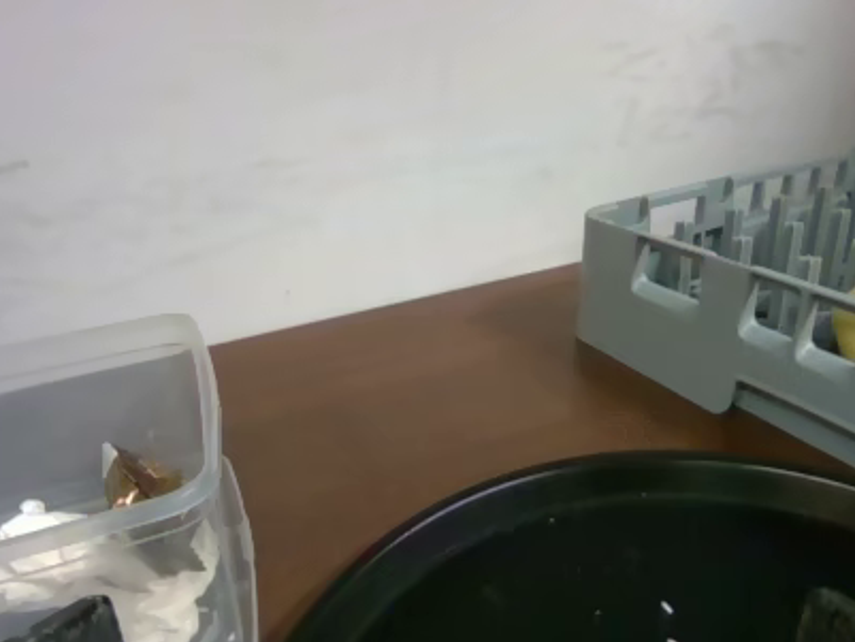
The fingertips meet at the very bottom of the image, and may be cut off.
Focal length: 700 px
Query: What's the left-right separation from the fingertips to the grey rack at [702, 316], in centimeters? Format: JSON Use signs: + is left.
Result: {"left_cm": -15.4}
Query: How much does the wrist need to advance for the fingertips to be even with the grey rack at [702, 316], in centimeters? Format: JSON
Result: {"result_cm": 35.1}
